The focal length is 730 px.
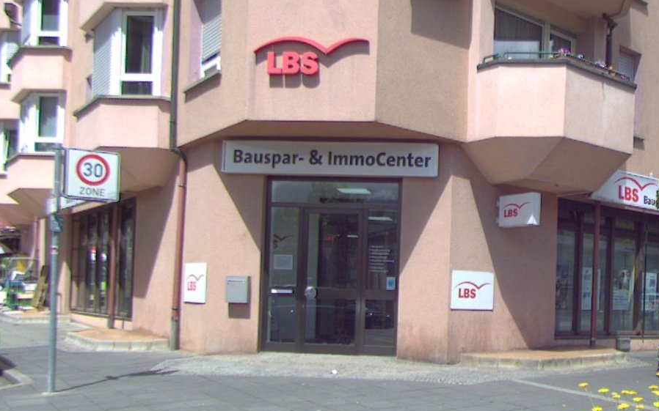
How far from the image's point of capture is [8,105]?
25.5m

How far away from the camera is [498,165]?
39.4 ft

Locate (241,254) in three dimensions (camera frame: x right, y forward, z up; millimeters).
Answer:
(-1443, 12727, -812)

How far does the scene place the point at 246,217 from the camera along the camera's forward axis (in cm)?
1279

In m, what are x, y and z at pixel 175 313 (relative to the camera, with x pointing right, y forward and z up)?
(-2.72, 13.73, -1.89)

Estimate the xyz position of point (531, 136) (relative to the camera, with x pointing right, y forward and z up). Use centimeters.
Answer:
(316, 1123, 106)

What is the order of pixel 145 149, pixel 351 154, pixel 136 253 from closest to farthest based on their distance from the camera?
pixel 351 154
pixel 145 149
pixel 136 253

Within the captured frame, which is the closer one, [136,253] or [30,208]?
[136,253]

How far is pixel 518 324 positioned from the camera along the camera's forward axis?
12.5 m

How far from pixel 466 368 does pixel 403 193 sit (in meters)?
3.01

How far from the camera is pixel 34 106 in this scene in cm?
2163

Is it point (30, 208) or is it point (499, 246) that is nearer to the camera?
point (499, 246)

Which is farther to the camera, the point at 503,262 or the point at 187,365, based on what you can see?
the point at 503,262

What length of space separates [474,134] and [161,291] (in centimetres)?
687

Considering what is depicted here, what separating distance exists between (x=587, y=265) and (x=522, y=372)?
452cm

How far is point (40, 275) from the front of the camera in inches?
914

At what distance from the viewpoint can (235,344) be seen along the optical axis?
12.5m

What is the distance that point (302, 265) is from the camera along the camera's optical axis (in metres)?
15.2

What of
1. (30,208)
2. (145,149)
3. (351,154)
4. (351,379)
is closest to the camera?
(351,379)

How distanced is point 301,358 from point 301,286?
12.2ft

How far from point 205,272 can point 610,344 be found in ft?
25.1

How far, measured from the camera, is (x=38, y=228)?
81.6 ft

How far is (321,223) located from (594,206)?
6.11 metres
